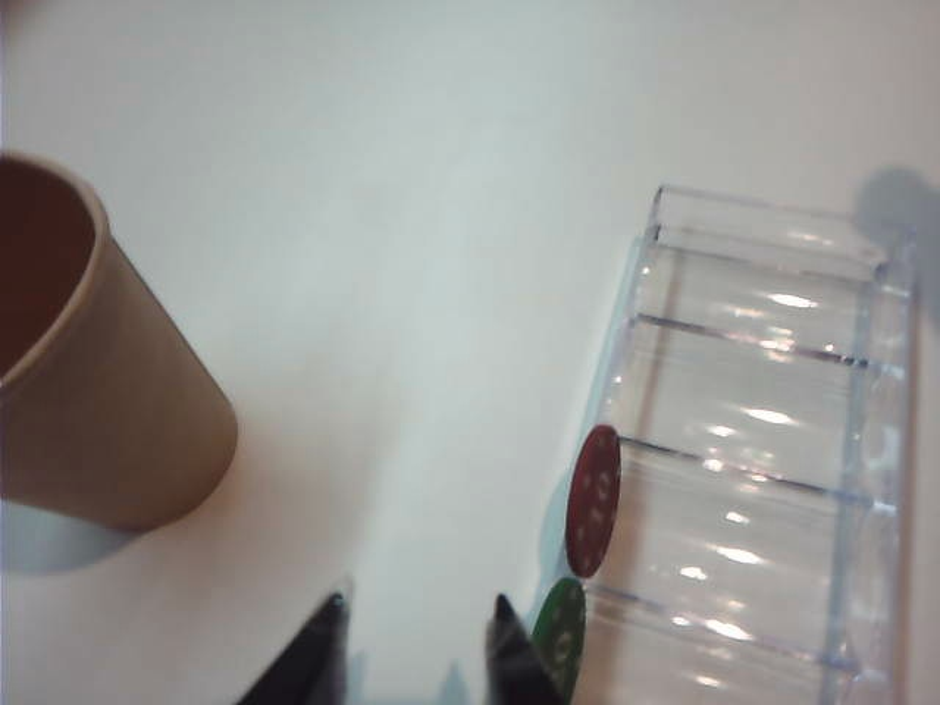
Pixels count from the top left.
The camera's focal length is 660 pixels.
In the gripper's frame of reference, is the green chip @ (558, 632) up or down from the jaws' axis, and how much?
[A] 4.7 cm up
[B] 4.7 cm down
[B] 4.7 cm down
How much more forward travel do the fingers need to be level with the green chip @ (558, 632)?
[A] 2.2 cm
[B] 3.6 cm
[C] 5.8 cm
[B] 3.6 cm
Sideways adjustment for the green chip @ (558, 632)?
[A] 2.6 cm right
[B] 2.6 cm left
[A] 2.6 cm right
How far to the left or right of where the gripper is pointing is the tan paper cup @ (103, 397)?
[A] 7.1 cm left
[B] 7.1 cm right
[A] 7.1 cm left
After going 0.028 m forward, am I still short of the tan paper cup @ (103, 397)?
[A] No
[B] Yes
[B] Yes
